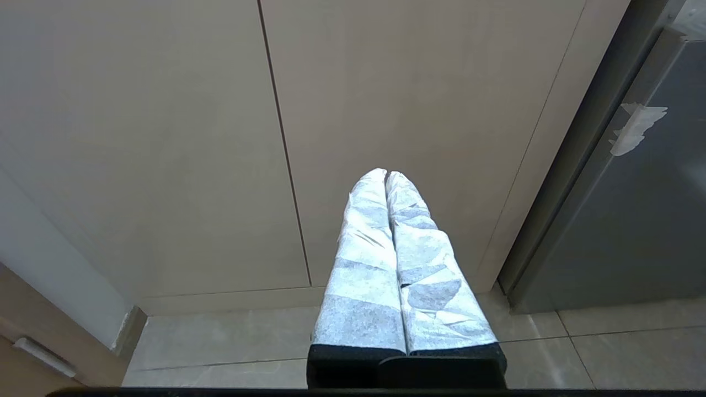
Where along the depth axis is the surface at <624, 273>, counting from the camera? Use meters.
0.94 m.
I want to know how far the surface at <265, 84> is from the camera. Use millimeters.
569 mm.
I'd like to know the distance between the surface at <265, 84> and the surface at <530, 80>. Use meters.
0.43 m.
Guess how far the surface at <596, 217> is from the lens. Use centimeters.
75 cm.
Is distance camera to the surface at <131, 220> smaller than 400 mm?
No.
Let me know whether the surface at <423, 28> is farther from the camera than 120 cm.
No.
